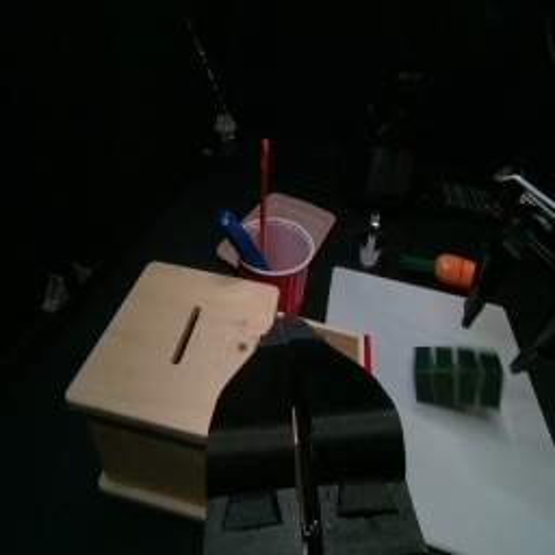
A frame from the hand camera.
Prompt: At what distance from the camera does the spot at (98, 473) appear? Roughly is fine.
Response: around 31 centimetres

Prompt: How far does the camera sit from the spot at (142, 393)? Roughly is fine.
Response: around 25 centimetres

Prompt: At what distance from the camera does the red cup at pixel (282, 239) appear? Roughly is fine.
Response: around 43 centimetres

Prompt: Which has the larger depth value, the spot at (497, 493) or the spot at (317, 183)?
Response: the spot at (317, 183)

